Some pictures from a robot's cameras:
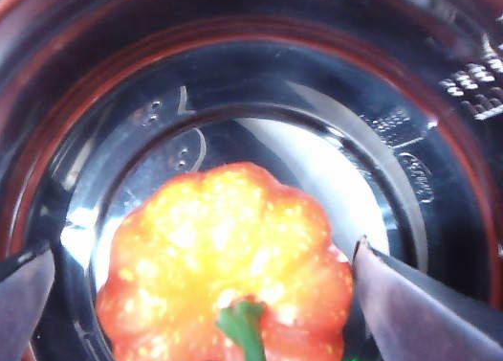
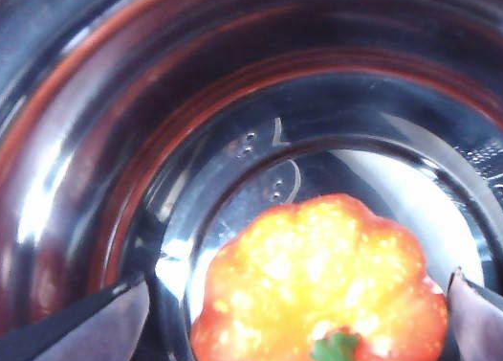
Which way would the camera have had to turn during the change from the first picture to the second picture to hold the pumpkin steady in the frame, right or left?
right
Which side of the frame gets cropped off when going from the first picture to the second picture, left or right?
right
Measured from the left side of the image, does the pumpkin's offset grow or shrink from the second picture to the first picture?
shrink
